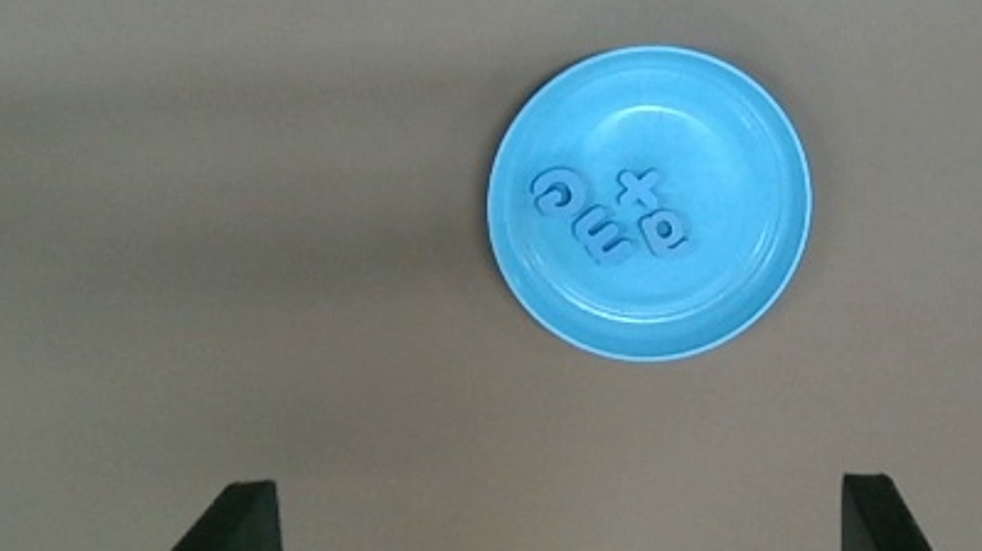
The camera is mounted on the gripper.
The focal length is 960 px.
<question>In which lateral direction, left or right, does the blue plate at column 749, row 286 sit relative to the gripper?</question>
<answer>Right for the blue plate at column 749, row 286.</answer>
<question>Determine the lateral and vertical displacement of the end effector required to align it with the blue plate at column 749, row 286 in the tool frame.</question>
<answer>Shift 9.4 centimeters right and 7.8 centimeters down.</answer>
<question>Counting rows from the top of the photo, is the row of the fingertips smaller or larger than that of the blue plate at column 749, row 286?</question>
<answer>The row number is larger for the fingertips.</answer>
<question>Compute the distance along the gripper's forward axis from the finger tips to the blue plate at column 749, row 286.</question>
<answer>Looks like 42.6 centimeters.</answer>
